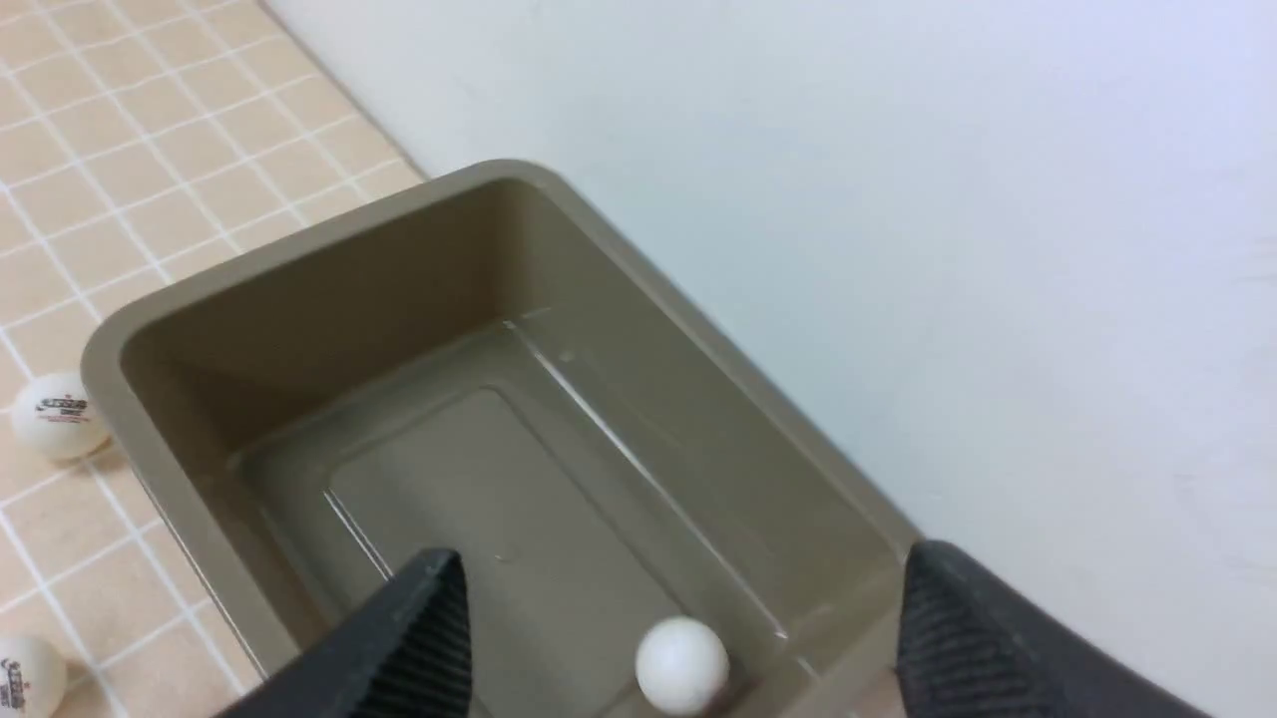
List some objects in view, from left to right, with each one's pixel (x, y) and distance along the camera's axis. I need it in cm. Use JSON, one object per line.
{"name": "white ping pong ball", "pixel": [33, 675], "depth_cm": 33.2}
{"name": "white ping pong ball", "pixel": [54, 415], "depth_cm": 40.8}
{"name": "brown plastic bin", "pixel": [473, 361], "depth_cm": 49.9}
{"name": "white ping pong ball", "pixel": [681, 664], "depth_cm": 38.5}

